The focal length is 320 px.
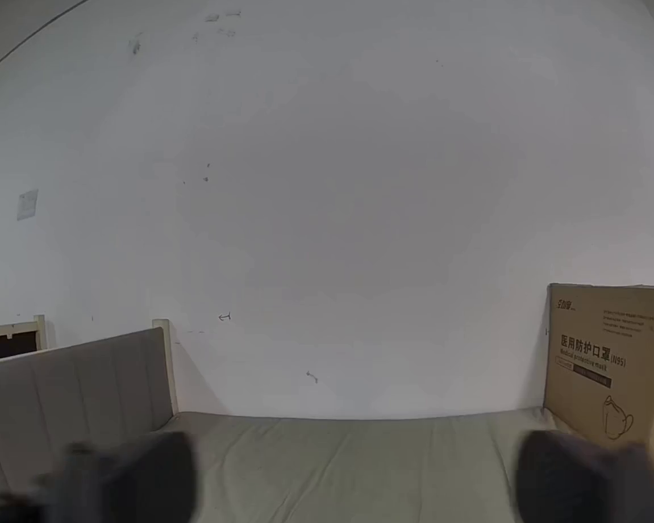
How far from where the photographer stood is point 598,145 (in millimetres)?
1052

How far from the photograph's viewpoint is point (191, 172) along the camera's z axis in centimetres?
125.6

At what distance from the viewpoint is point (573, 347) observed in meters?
0.875

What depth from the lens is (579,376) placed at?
811mm

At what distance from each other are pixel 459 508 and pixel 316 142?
49.15 inches

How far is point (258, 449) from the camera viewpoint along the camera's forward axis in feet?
2.868

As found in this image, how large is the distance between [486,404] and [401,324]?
47.4 centimetres

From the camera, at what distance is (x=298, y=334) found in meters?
1.161

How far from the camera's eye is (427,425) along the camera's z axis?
0.994 m

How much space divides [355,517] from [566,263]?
1.172 m

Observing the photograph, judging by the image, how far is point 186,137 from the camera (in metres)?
1.273

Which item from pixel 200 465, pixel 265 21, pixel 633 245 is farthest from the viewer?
pixel 265 21

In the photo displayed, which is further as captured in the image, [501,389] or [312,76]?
[312,76]

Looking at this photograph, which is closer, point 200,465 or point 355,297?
point 200,465

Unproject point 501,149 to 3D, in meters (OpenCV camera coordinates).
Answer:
(0.677, -0.461, 1.113)

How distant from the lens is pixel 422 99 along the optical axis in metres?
1.164

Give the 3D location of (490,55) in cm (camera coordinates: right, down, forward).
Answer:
(69.5, -94.0, 113.9)

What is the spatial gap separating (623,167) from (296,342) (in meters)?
1.649

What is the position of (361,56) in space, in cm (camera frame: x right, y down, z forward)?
(12.9, -87.9, 120.6)

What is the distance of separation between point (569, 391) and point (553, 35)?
1663 mm

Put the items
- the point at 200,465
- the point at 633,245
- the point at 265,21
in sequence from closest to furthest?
the point at 200,465, the point at 633,245, the point at 265,21

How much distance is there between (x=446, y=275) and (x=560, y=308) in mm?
464
